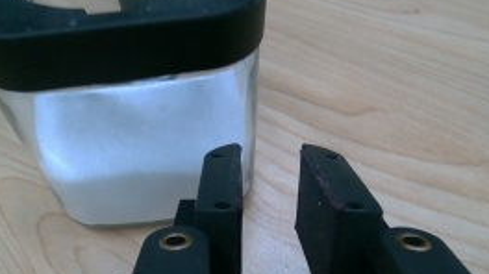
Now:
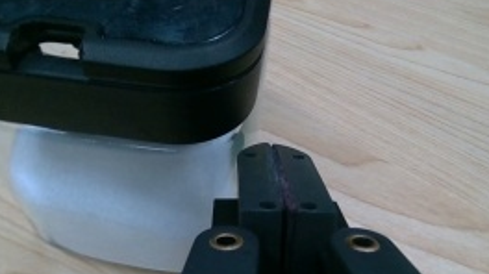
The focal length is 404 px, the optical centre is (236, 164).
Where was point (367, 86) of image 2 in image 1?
[366, 47]
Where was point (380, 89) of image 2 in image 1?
[379, 49]
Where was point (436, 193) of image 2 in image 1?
[432, 135]
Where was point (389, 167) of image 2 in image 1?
[388, 115]
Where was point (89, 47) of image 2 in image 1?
moved
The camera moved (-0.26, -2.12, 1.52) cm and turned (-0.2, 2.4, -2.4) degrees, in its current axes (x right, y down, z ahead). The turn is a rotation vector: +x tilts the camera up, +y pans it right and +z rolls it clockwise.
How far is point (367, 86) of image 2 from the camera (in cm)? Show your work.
Match in image 1: (366, 47)
Lens distortion: small
Without the rotation = (366, 47) rotated by (0.2, -2.4, 2.4) degrees = (352, 52)
Shift in y = 52 − 86 = -34 px
Pixels from centre = 52 − 164 = -112 px
Depth = (focal length × move down − pixels from centre × move ahead) ÷ shift = (404 × (-2.12) − (-112) × 1.52) ÷ (-34) = (-856.48 − (-170.24)) ÷ (-34) = -686.24 ÷ (-34) = 20.2 cm
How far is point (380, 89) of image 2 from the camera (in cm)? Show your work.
Match in image 1: (379, 49)
Lens distortion: small
Without the rotation = (379, 49) rotated by (0.2, -2.4, 2.4) degrees = (365, 55)
Shift in y = 55 − 89 = -34 px
Pixels from centre = 55 − 164 = -109 px
Depth = (focal length × move down − pixels from centre × move ahead) ÷ shift = (404 × (-2.12) − (-109) × 1.52) ÷ (-34) = (-856.48 − (-165.68)) ÷ (-34) = -690.8 ÷ (-34) = 20.3 cm
